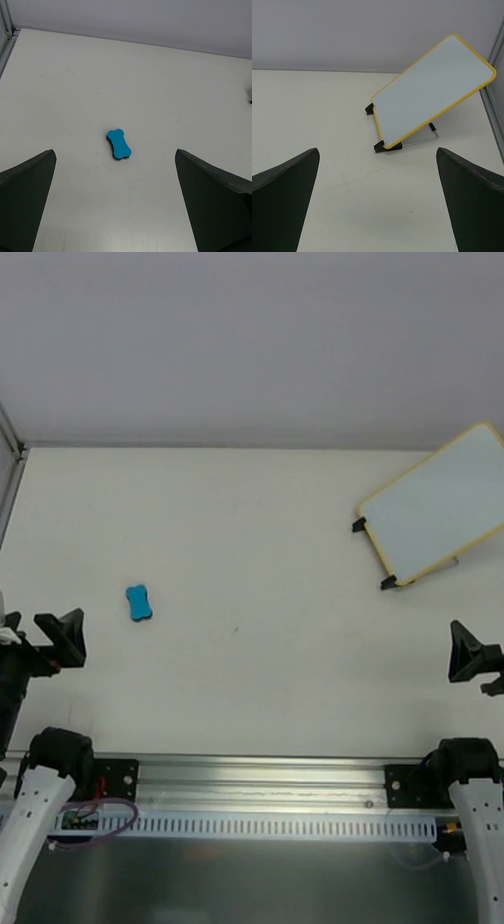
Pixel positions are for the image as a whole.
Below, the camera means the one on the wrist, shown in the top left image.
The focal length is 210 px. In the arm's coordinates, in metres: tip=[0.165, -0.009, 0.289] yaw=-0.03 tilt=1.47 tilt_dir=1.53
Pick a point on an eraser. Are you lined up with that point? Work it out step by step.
Eraser: at (118, 144)
Where the gripper would land if lowered vertically: (95, 221)
Offset right in the picture ≈ 0.041 m
Offset up in the picture ≈ 0.158 m
Picture right, in the arm's axes = (cos(yaw), sin(yaw)) = (cos(-0.03), sin(-0.03)) = (1.000, -0.030)
Picture up, in the arm's axes = (-sin(yaw), cos(yaw)) = (0.030, 1.000)
Move = offset right · picture right + offset up · picture up = 0.041 · (1.000, -0.030) + 0.158 · (0.030, 1.000) = (0.046, 0.157) m
New position = tip + move = (0.165, -0.009) + (0.046, 0.157) = (0.211, 0.148) m
Length of the move = √(0.046² + 0.157²) = 0.164 m
Lined up (within 0.02 m)? 0.164 ≥ 0.02, so no
